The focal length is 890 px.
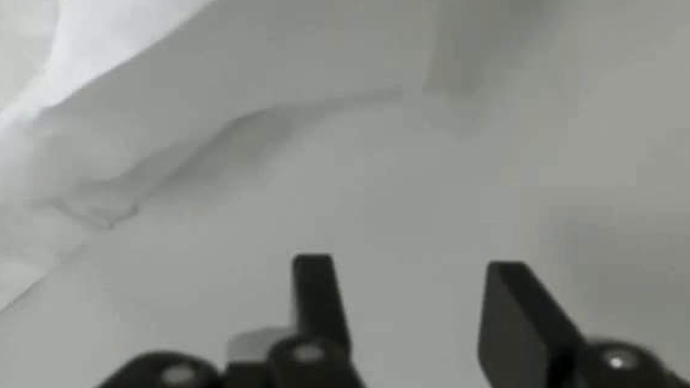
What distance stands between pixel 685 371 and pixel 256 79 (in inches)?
8.02

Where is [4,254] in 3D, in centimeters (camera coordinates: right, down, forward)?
(-14.1, 2.5, 35.6)

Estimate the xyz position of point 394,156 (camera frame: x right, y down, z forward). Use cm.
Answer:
(1.7, -1.3, 31.8)

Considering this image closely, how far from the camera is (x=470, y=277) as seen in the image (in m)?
0.34

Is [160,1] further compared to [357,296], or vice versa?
[357,296]

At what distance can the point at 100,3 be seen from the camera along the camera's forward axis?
0.29 m

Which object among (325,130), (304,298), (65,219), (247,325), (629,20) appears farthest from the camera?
(247,325)

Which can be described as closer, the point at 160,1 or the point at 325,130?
the point at 160,1

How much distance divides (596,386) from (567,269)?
22.1 centimetres

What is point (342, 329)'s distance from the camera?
0.459 feet

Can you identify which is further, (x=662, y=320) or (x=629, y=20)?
(x=662, y=320)

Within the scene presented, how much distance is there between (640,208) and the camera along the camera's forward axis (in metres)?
0.32

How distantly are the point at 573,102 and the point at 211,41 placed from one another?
0.12m

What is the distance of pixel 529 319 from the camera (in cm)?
14.6

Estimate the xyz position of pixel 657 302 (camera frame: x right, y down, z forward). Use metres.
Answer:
(0.115, 0.040, 0.344)

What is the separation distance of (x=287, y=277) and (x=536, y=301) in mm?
207

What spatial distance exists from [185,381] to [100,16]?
0.21 m

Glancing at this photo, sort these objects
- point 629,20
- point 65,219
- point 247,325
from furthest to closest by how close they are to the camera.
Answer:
1. point 247,325
2. point 65,219
3. point 629,20

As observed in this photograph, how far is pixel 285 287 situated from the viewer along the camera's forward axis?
355 millimetres

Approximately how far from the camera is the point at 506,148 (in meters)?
0.31

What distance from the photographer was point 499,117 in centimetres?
30.7

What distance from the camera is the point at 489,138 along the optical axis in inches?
12.25

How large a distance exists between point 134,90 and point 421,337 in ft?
0.50
